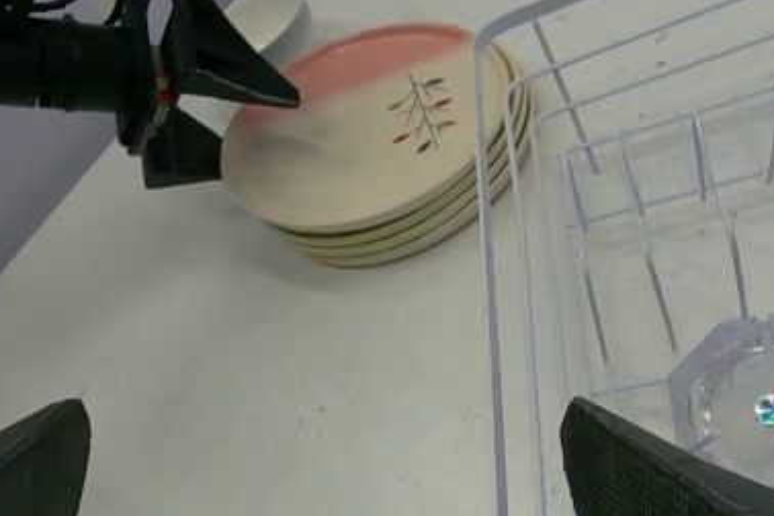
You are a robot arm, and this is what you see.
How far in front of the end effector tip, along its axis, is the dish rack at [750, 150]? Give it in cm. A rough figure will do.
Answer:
26 centimeters
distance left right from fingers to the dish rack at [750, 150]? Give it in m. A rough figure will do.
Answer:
right: 0.24 meters
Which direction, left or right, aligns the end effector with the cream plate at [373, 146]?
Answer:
right
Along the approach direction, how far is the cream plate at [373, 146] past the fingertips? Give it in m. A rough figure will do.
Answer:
0.36 meters
